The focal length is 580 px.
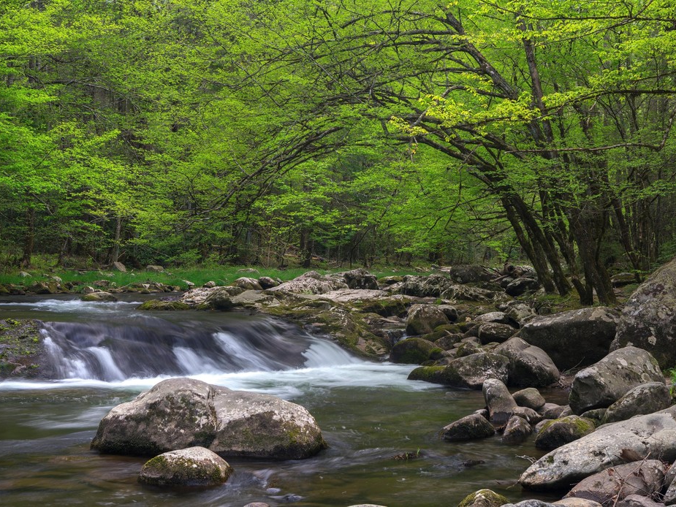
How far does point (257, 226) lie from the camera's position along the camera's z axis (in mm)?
31311

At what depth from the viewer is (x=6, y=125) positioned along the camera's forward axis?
53.6 ft

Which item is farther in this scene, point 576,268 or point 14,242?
point 14,242

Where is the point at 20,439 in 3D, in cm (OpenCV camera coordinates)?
(-346, 203, 635)

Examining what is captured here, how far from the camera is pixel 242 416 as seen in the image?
604 centimetres

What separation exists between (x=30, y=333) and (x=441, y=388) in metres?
7.23

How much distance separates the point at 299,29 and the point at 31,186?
10.4 m

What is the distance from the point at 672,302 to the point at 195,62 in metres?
11.4

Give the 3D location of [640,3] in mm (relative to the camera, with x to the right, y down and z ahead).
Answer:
(4430, -3665, 8494)

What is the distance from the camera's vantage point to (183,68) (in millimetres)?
17124

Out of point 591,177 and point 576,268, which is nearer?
point 591,177

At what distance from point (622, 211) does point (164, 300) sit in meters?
12.8

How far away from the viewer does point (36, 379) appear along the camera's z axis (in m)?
9.19

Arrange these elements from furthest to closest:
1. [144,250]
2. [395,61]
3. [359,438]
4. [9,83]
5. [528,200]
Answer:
[144,250] > [9,83] > [528,200] > [395,61] > [359,438]

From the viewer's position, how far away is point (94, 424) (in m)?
7.03

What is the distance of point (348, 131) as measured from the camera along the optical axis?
12343 millimetres

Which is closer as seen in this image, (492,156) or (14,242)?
(492,156)

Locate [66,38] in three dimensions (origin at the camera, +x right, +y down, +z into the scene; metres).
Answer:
(-9.30, -7.36, 19.90)

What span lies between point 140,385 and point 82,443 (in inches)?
131

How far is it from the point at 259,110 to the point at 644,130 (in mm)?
7412

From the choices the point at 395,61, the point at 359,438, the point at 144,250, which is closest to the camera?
the point at 359,438

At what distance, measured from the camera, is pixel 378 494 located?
195 inches

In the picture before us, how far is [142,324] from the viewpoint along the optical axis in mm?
12216
